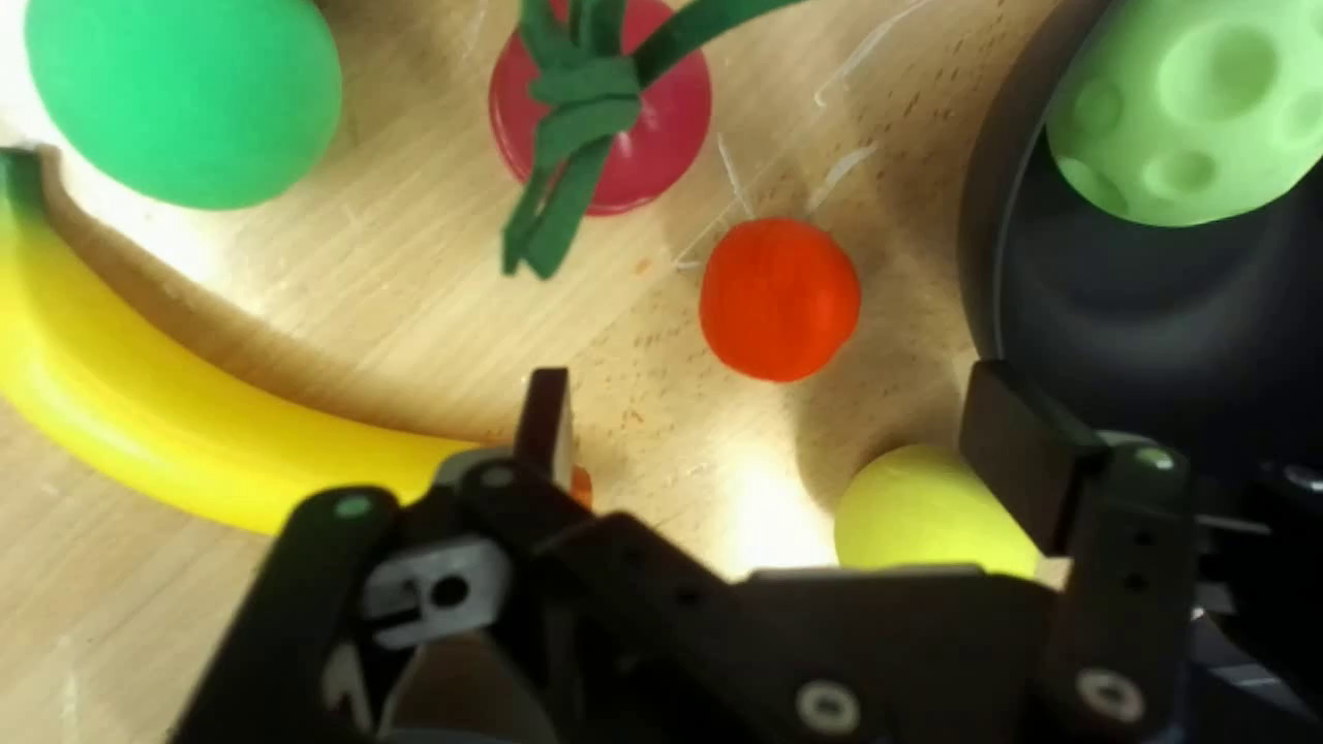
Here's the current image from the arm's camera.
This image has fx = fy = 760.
Operator: Would turning the camera left swing it away from or toward the pale green dimpled fruit at (1199, 115)?
Robot: Away from.
Operator: For someone opposite the camera, to bring the yellow round fruit at (920, 516) closer to the pale green dimpled fruit at (1199, 115), should I say move it to your left or right?
Robot: Left.
